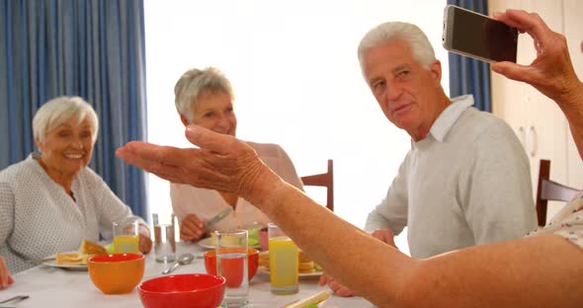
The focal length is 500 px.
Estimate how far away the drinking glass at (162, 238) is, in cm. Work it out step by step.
Endpoints: (158, 214), (160, 263)
Real size ≈ 16.0 cm
Apparent size = √((160 - 158)² + (263 - 214)²) = 49 px
Depth = focal length · real size / apparent size = 500 · 16.0 / 49 = 163.3 cm
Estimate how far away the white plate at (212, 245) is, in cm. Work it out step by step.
Endpoints: (197, 245), (258, 245)
Real size ≈ 22.9 cm
Apparent size = 258 - 197 = 61 px
Depth = focal length · real size / apparent size = 500 · 22.9 / 61 = 187.7 cm
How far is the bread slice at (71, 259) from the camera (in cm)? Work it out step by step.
Endpoints: (55, 258), (87, 258)
Real size ≈ 10.2 cm
Apparent size = 87 - 55 = 32 px
Depth = focal length · real size / apparent size = 500 · 10.2 / 32 = 159.4 cm
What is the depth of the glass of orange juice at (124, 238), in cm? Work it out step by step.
Endpoints: (125, 221), (125, 253)
Real size ≈ 10.7 cm
Apparent size = 253 - 221 = 32 px
Depth = focal length · real size / apparent size = 500 · 10.7 / 32 = 167.2 cm
